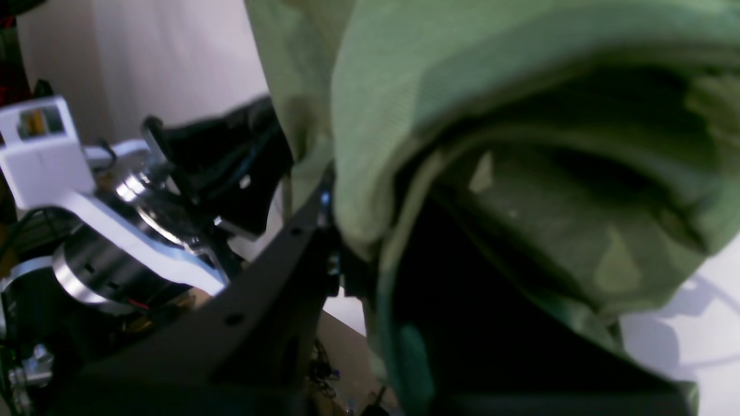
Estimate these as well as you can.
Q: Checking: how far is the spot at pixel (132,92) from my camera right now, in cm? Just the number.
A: 35.6
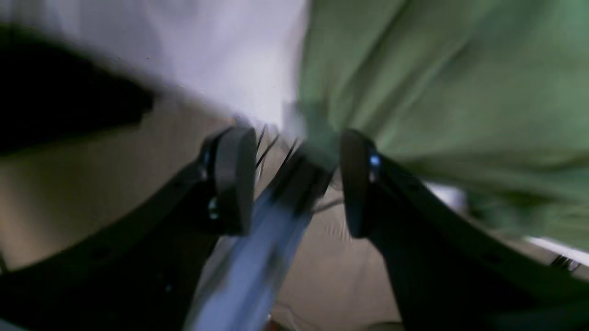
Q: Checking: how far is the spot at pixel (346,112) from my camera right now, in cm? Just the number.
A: 20.2
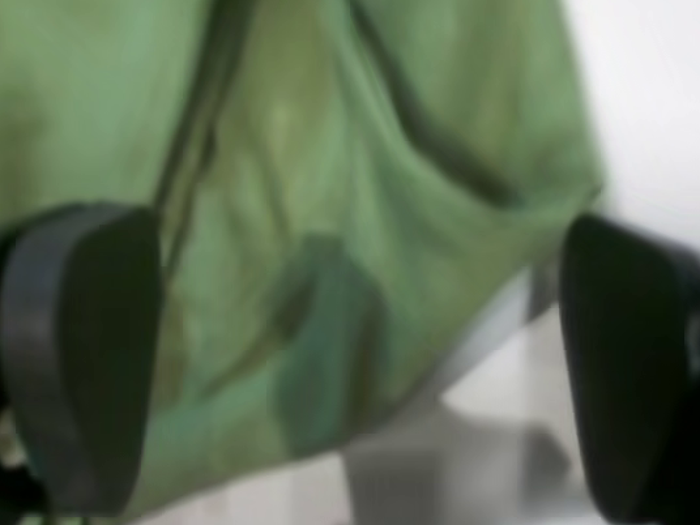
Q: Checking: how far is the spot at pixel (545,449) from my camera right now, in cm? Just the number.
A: 14.4
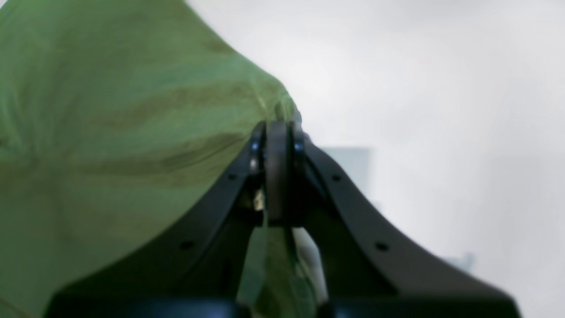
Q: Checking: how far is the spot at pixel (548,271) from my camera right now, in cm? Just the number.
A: 13.2
